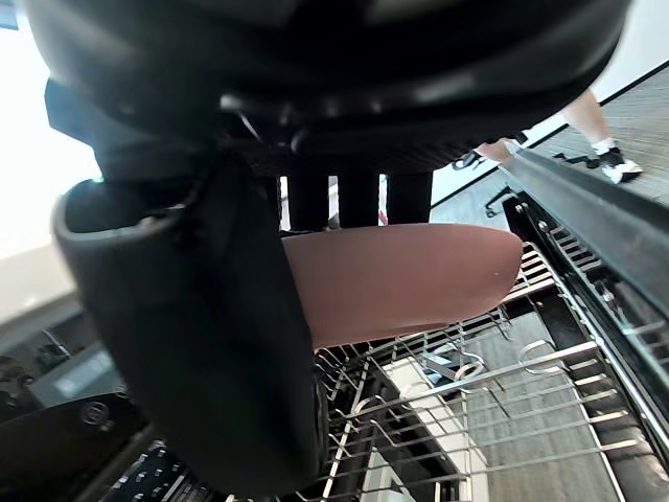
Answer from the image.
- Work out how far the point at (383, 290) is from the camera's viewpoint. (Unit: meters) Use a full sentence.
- The depth of the point at (383, 290) is 0.086 m.
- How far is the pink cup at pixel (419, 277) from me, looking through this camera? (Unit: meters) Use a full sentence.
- The distance between the lens and the pink cup at pixel (419, 277) is 0.089 m.
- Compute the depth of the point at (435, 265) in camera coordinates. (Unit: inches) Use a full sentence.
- Relative to the camera, the point at (435, 265) sits at a depth of 3.5 in.
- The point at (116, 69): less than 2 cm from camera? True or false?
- false
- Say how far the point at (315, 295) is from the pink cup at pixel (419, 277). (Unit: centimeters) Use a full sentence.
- The estimated distance from the pink cup at pixel (419, 277) to the point at (315, 295) is 3.1 cm.
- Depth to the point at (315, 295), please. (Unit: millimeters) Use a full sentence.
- Seen from the camera, the point at (315, 295) lies at a depth of 79 mm.
